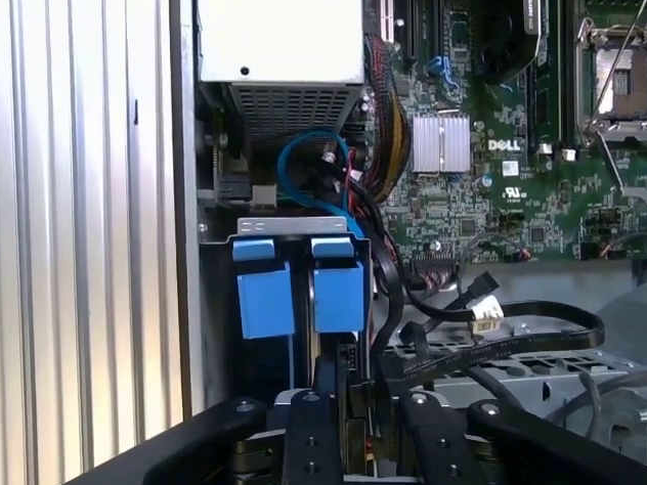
Estimate the distance between the camera and the green motherboard seen at (487, 150). Reply in plain English.
The camera's distance to the green motherboard seen at (487, 150) comes out to 312 millimetres.

Need depth of point (230, 402) from the camera. Reply in plain English.
By my estimate, point (230, 402) is 111 millimetres from the camera.

How far away does point (238, 93) sit from the point where this was shot? Reply in plain English.
The depth of point (238, 93) is 160 millimetres.

Please tell me whether point (29, 419) or the grey power-supply box seen at (282, 39) is farther from the camera. Reply in plain English.
Looking at point (29, 419) and the grey power-supply box seen at (282, 39), the one further back is point (29, 419).

What's the camera's distance to point (624, 225)? Reply in plain English.
The z-distance from the camera to point (624, 225) is 327 millimetres.

How far off is point (301, 357) from the grey power-supply box seen at (282, 39)? Reply in plain English.
The 3D distance between the grey power-supply box seen at (282, 39) and point (301, 357) comes to 131 millimetres.

Please tell me the depth of point (218, 19) as seen from the camera. Reply in plain English.
The camera's distance to point (218, 19) comes out to 150 millimetres.

